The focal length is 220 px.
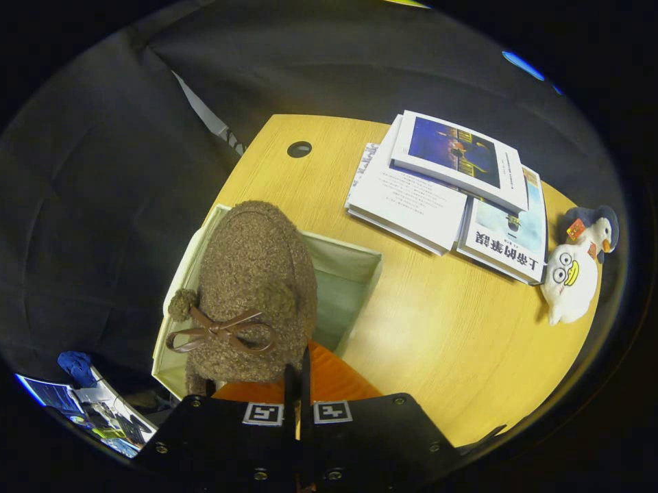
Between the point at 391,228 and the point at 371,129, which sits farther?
the point at 371,129

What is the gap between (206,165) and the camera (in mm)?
712

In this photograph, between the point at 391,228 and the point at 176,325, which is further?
the point at 391,228

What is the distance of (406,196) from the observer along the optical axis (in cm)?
31.6

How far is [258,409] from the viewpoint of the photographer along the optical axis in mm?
57

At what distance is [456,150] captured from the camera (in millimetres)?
301

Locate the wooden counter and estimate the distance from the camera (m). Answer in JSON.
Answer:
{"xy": [456, 342], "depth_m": 0.300}

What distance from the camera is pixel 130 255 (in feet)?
1.745

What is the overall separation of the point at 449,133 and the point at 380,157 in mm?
154

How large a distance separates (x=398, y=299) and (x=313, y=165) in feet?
1.151

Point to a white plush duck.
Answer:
[573,274]

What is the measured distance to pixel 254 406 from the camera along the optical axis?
2.32 inches

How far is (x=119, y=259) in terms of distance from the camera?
0.491 m

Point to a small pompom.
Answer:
(182,305)

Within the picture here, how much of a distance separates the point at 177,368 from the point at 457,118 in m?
0.765

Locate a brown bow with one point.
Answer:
(221, 333)

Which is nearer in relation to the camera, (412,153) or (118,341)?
(412,153)

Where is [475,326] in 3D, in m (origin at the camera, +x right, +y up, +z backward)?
(0.257, -0.151, -0.303)

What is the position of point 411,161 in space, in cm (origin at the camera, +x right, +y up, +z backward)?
(12.9, 14.8, -30.4)

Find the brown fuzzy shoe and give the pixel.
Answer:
(253,287)

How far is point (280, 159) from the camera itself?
18.96 inches

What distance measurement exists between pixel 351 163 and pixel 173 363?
0.519 metres

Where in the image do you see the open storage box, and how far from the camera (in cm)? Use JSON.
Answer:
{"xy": [349, 283], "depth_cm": 36.1}
